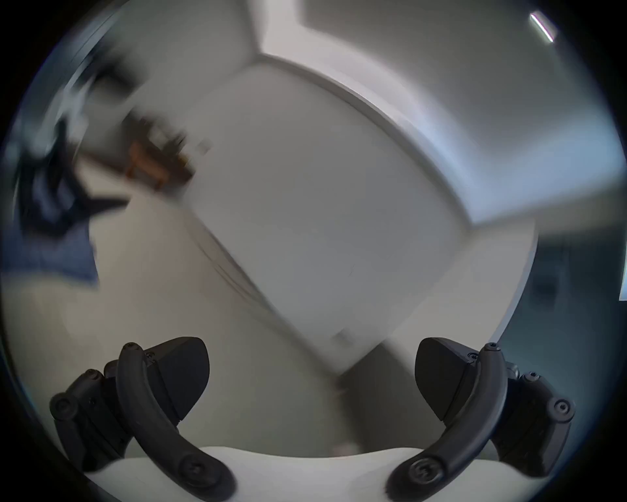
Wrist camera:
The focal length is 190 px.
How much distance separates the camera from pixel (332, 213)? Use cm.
146 cm
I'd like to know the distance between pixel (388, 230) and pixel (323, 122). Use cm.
118 cm
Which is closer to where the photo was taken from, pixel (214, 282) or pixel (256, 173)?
pixel (214, 282)
